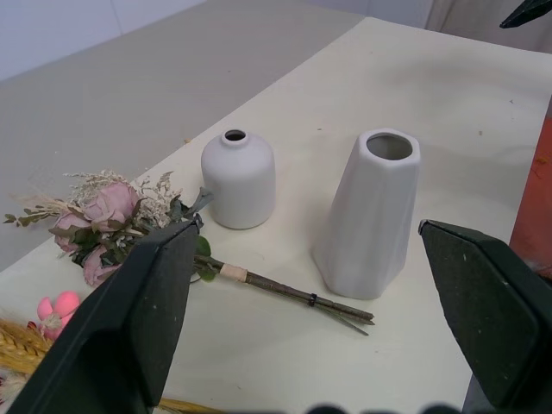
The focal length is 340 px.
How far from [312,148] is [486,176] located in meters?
0.209

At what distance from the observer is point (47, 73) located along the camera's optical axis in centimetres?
56.4

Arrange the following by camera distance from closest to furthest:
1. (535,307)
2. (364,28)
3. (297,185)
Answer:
(535,307), (297,185), (364,28)

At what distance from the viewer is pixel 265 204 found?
1.101 ft

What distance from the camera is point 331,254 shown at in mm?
269

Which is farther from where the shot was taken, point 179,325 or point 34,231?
point 34,231

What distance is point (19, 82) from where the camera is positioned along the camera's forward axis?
1.786 ft

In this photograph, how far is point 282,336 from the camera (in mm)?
271

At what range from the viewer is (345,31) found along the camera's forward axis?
0.685 meters

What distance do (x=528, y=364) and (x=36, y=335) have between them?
0.300 meters

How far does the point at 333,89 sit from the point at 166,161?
11.23 inches

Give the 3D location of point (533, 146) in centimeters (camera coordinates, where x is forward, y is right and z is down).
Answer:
(44.3, 33.9, -8.2)

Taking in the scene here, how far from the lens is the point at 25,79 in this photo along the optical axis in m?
0.550

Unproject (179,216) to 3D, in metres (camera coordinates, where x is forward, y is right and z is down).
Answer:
(0.295, -0.083, 0.008)

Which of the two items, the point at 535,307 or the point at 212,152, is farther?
the point at 212,152

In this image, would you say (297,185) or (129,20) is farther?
(129,20)

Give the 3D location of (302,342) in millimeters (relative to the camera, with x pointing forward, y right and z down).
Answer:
(268, 21, 107)

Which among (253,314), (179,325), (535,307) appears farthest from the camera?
(253,314)

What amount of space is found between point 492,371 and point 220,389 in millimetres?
219

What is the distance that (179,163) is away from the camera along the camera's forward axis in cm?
41.3

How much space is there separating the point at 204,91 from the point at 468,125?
0.389 meters

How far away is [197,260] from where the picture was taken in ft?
0.976

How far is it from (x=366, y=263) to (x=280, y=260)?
85 millimetres
